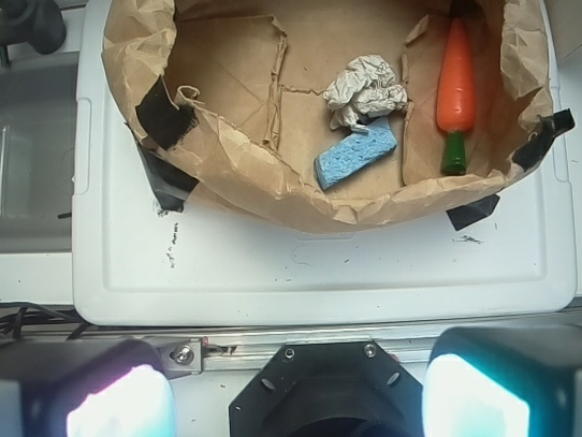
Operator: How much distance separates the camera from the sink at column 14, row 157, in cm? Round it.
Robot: Approximately 32 cm
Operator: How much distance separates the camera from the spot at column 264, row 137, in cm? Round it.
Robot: Approximately 28 cm
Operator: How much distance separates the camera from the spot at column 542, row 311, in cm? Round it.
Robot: Approximately 28 cm
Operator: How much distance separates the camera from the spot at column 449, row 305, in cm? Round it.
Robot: Approximately 28 cm
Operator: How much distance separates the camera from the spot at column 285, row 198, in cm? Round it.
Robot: Approximately 16 cm
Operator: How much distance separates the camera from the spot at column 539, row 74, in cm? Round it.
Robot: Approximately 18 cm
